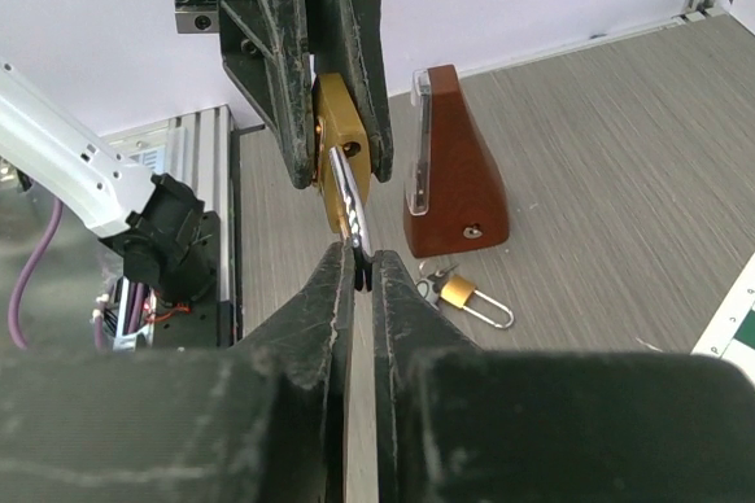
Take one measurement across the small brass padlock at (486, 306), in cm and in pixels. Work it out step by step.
True size: about 7.5 cm
Edges: (444, 284), (514, 321)
Size in pixels = sqrt((514 - 444)^2 + (321 - 284)^2) = 79 px
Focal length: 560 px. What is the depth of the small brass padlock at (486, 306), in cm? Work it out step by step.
Distance = focal length * true size / size in pixels = 560 * 7.5 / 79 = 53.2 cm
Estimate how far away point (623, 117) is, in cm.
68.4
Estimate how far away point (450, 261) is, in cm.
59.4
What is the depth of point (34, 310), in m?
0.645
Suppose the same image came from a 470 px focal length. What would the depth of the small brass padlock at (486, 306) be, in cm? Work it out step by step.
Distance = focal length * true size / size in pixels = 470 * 7.5 / 79 = 44.6 cm
